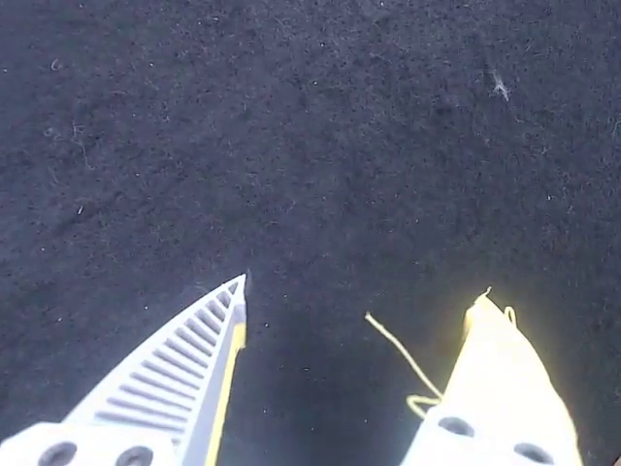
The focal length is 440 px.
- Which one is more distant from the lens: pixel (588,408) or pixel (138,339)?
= pixel (588,408)
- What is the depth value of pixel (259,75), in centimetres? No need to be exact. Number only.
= 19
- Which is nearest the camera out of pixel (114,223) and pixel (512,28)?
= pixel (114,223)
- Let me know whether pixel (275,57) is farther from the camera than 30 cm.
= no
